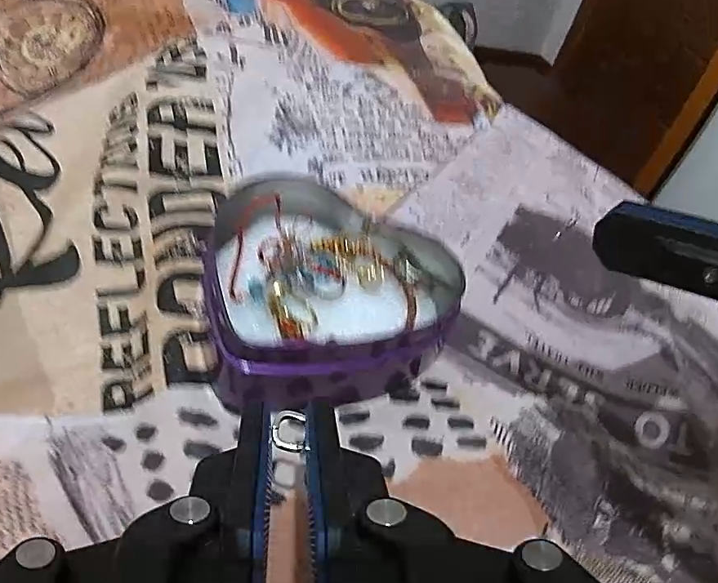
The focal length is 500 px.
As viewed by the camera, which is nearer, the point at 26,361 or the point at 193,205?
the point at 26,361

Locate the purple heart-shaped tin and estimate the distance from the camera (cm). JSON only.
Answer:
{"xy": [332, 362], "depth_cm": 15.5}

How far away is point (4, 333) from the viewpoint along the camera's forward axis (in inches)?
6.76

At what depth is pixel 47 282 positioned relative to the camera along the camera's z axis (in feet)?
0.61

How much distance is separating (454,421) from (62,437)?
0.458 ft

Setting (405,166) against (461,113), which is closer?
(405,166)

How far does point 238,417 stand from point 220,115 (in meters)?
0.19

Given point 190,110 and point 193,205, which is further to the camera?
point 190,110

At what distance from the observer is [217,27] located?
0.42 m

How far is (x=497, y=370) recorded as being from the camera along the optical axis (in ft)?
0.67

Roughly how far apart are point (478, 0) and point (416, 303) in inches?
77.92

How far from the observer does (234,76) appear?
0.30 m

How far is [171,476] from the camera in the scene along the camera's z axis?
139 millimetres

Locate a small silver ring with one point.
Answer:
(288,429)

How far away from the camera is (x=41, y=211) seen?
22.5 cm

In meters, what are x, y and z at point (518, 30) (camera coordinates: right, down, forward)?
(0.742, -1.142, 1.942)

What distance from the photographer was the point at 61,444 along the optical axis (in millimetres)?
144

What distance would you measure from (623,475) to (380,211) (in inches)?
6.90

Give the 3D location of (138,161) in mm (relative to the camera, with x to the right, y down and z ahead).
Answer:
(-112, -68, 235)
